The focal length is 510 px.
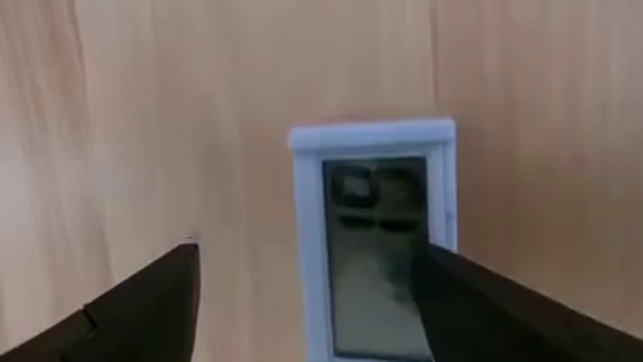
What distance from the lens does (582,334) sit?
7.0 centimetres

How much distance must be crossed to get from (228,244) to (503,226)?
0.222 feet

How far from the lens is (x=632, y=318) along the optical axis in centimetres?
11.7

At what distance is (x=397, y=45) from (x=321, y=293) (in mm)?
58

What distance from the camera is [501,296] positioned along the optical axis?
8.2cm

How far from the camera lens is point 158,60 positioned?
0.433 ft

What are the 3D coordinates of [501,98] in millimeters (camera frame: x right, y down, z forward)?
(38, -18, 115)

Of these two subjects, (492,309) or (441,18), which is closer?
(492,309)

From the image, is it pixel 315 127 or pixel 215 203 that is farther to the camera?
pixel 215 203

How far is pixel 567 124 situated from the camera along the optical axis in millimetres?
113

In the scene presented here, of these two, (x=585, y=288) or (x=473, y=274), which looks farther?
(x=585, y=288)

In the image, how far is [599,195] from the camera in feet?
0.375

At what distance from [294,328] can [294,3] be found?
0.269ft

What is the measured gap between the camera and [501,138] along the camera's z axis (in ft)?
0.382

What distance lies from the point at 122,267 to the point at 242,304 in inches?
1.51

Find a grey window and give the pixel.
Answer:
(372, 260)

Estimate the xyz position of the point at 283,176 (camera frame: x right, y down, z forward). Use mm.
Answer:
(-10, -1, 129)

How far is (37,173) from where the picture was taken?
147mm
